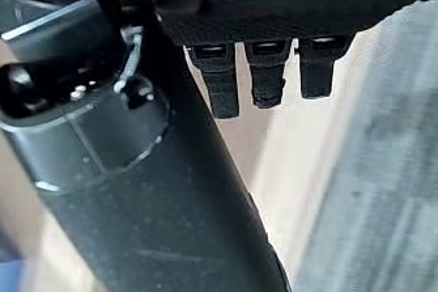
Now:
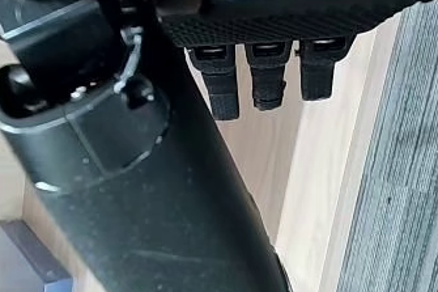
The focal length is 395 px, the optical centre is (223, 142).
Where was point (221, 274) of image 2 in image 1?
on the gripper
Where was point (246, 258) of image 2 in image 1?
on the gripper
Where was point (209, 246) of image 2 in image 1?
on the gripper
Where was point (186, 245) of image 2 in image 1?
on the gripper
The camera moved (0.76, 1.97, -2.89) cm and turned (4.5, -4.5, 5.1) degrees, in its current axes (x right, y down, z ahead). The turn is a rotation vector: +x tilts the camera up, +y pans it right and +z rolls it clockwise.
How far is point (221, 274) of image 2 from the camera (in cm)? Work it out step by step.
Match in image 1: it moves with the camera, so can't triangulate
Depth by eye ≈ 7.1 cm
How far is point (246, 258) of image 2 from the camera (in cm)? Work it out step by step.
Match in image 1: it moves with the camera, so can't triangulate
Depth by eye ≈ 7.3 cm
